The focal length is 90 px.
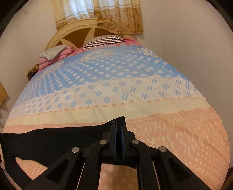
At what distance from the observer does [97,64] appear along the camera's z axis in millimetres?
576

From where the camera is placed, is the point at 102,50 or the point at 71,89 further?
the point at 102,50

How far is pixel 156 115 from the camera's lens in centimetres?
24.9

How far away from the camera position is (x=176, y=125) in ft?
0.68

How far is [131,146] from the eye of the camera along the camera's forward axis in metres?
0.07

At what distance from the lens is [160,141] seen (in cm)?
18.6

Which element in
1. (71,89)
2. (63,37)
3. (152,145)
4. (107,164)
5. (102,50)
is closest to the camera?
(107,164)

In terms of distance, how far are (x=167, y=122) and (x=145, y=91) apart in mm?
150

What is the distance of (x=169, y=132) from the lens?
0.20m

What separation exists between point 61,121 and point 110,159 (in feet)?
0.96

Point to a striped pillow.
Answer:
[104, 40]

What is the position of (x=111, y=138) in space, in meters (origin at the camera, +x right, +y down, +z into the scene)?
(-0.006, 0.038, 0.084)

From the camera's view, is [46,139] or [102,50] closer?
[46,139]

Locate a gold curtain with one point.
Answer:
[116, 16]

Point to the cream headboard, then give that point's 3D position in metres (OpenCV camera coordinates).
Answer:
(72,31), at (-0.756, -1.151, 1.027)

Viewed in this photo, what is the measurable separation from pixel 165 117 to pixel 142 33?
1.62 metres

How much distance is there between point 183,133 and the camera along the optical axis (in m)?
0.18

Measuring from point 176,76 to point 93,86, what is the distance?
430mm

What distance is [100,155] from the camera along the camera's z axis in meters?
0.06

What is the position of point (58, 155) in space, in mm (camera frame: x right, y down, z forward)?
(-139, 131, 147)

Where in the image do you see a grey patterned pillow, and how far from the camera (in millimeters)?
[53,52], 860 millimeters
